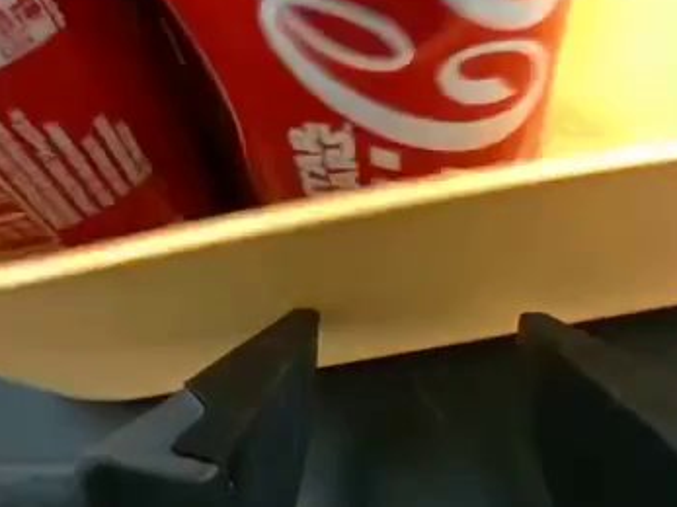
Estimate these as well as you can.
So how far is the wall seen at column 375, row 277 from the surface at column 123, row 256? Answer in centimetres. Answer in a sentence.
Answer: It comes to 3.8 cm.
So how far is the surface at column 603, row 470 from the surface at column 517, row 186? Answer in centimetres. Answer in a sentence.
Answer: It comes to 3.6 cm.
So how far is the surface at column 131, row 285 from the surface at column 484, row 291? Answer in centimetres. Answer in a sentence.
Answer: It comes to 6.1 cm.
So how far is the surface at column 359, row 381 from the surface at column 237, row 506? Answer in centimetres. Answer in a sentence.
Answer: It comes to 9.0 cm.
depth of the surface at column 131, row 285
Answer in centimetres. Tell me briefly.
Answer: Maybe 9.0 cm.
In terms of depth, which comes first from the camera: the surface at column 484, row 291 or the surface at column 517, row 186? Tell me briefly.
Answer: Closer: the surface at column 517, row 186
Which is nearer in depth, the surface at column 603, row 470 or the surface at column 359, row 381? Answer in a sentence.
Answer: It looks like the surface at column 603, row 470 is nearer.
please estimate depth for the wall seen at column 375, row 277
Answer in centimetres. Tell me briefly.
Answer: Maybe 10.1 cm.
